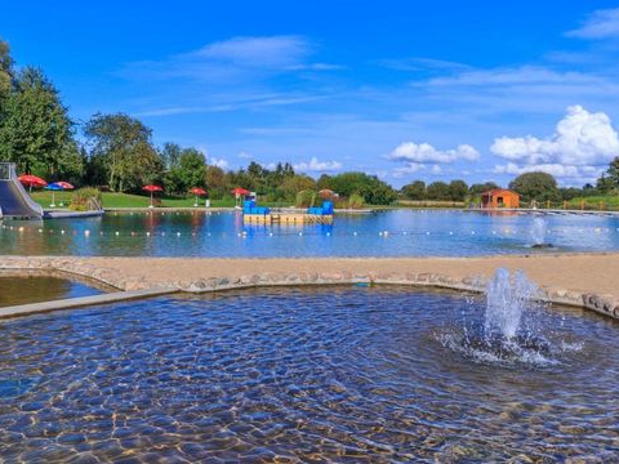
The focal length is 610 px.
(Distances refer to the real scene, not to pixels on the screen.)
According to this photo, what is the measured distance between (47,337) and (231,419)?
3659mm

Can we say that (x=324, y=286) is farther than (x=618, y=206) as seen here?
No

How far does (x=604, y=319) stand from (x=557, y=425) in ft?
15.8

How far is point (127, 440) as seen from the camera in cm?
490

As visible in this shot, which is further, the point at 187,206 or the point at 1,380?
the point at 187,206

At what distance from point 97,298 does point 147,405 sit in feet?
15.6

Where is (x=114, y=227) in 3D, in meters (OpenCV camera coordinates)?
(-9.14, -0.21, 28.65)

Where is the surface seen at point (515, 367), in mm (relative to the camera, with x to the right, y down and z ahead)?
(2368, 1566, 6999)

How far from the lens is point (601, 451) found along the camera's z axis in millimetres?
4854

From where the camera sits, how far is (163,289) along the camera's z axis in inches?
426

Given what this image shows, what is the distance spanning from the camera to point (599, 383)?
649 centimetres

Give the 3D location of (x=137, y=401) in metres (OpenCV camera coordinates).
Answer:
(-1.61, 1.58, 5.71)

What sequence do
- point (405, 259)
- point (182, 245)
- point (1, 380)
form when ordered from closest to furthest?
point (1, 380) → point (405, 259) → point (182, 245)

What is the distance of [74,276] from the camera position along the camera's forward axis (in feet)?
42.9

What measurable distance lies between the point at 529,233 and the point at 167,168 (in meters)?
47.5

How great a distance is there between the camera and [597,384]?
6444mm

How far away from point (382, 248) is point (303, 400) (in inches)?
624

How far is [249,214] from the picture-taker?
37.5m

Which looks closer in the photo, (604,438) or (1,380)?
(604,438)

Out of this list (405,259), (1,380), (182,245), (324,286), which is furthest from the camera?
(182,245)

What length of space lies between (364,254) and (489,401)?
43.2 ft

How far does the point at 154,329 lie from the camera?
8343mm

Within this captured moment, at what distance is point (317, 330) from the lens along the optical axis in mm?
8468
